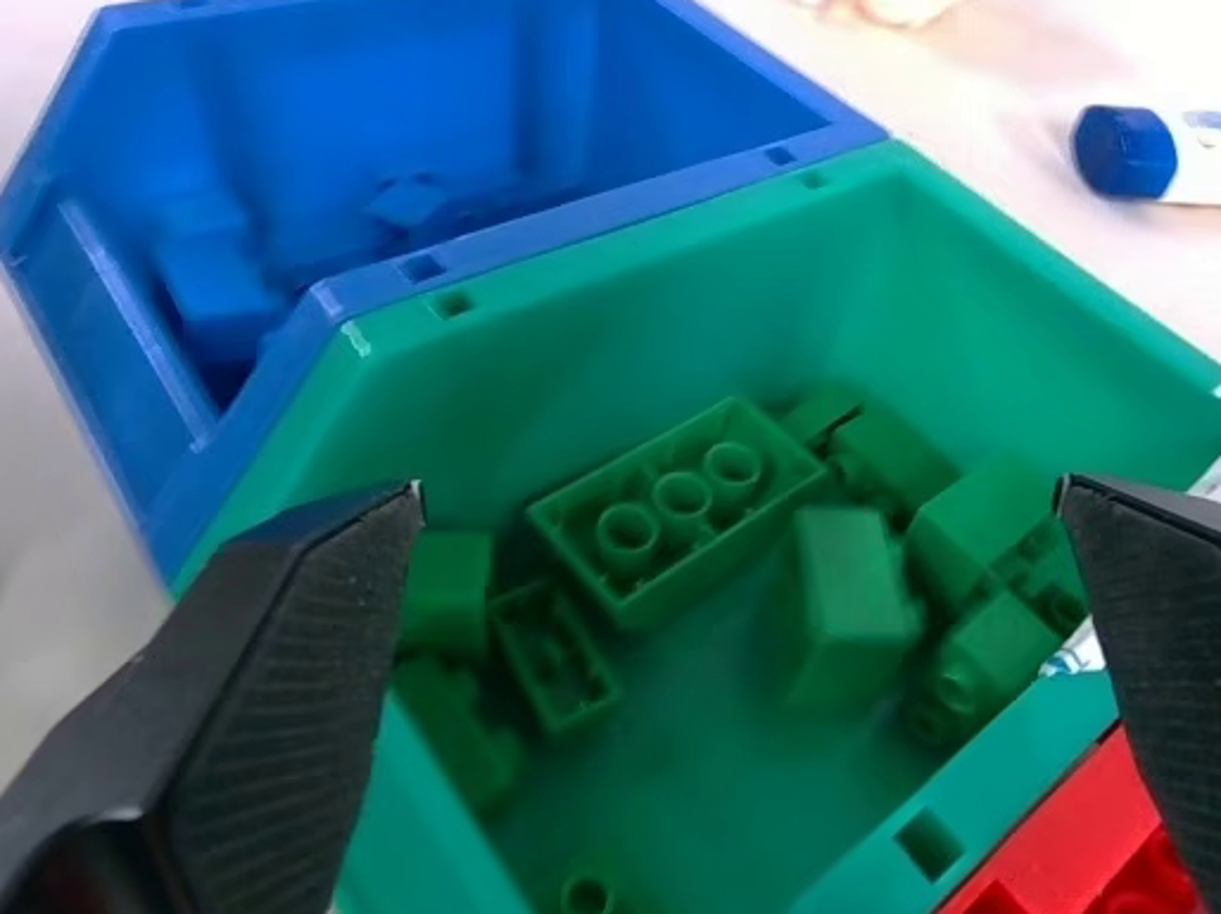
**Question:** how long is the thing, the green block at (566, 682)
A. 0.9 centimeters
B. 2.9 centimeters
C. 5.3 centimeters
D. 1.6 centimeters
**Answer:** B.

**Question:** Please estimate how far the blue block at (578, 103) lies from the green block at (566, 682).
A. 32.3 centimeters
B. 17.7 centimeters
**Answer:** B.

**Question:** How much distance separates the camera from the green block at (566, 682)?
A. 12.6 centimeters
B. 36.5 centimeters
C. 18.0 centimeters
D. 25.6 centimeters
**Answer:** C.

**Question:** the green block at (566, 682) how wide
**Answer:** 1.6 centimeters

